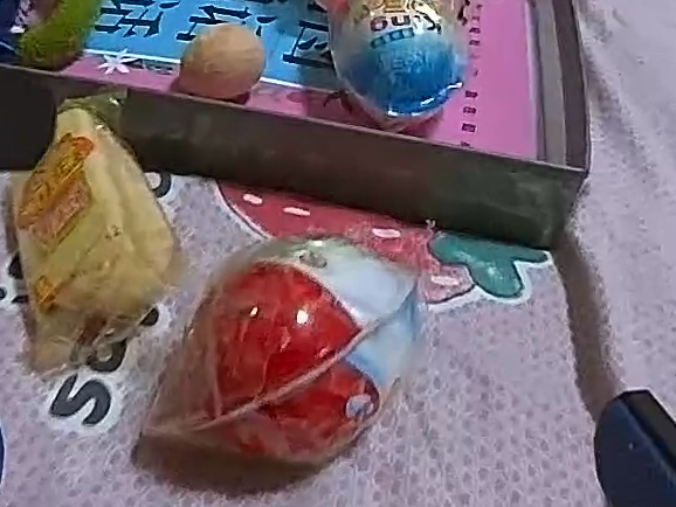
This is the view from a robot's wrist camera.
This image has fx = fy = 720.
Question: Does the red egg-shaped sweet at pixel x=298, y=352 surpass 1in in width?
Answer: Yes

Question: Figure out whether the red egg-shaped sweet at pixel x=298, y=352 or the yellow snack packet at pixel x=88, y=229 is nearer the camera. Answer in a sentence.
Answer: Of the two, the yellow snack packet at pixel x=88, y=229 and the red egg-shaped sweet at pixel x=298, y=352, the one nearest the camera is the red egg-shaped sweet.

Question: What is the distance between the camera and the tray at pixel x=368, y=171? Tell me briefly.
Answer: The tray at pixel x=368, y=171 is at a depth of 24.7cm.

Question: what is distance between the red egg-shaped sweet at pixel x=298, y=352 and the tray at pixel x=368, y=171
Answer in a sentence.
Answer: The actual distance between the red egg-shaped sweet at pixel x=298, y=352 and the tray at pixel x=368, y=171 is close to 11.2cm.

